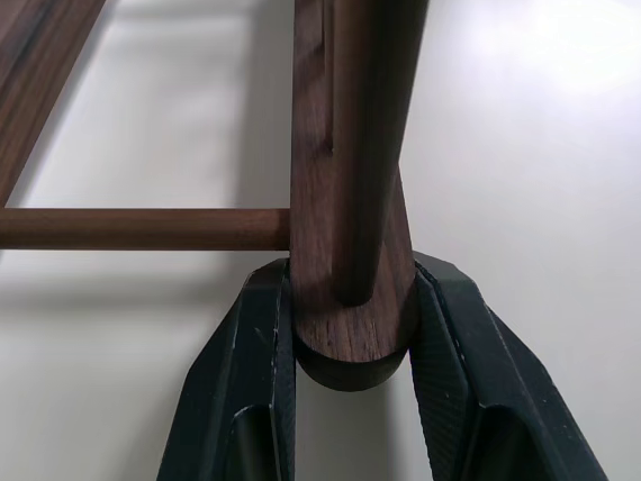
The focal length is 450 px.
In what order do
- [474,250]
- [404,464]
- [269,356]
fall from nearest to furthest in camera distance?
[269,356] → [404,464] → [474,250]

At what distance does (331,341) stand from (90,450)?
0.200 ft

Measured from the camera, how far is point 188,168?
142 mm

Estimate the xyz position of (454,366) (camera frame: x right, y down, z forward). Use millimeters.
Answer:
(19, 18, 65)

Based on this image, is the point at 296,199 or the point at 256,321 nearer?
the point at 256,321

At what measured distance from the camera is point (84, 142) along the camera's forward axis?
151 millimetres

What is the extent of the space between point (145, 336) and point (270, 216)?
4.3 cm

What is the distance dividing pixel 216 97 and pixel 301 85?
58 mm

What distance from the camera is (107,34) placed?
0.19 metres

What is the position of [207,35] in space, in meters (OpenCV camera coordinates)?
(-0.048, -0.088, 0.185)

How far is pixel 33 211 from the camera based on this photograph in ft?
0.33

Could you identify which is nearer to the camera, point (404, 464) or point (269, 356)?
point (269, 356)

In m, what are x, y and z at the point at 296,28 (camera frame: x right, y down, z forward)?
(-0.007, -0.064, 0.132)

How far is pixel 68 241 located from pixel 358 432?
3.01 inches

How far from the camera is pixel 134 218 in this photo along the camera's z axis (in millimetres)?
100

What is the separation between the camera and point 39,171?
0.14 m

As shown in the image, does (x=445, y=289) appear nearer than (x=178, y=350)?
Yes

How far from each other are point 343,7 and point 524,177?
10.6cm

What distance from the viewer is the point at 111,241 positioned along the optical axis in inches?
3.91

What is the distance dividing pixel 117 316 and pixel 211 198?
4.4 cm

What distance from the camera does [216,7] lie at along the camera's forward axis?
197 mm

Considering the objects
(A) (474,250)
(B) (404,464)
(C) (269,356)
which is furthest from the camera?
(A) (474,250)

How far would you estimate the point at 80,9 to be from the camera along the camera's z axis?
161 mm
